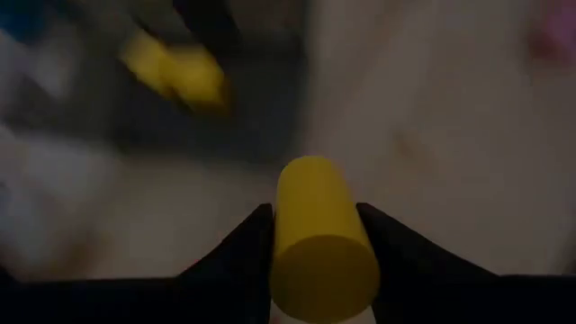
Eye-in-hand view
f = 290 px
[request] Need depth of pixel <93, 215> from the camera.
[reply] ~257 millimeters
[request] Looking at this photo, what's the depth of the yellow bar near <319, 238>?
[reply] ~74 millimeters
[request] How far from pixel <487, 167> is the yellow bar near <319, 238>?
[reply] ~211 millimeters
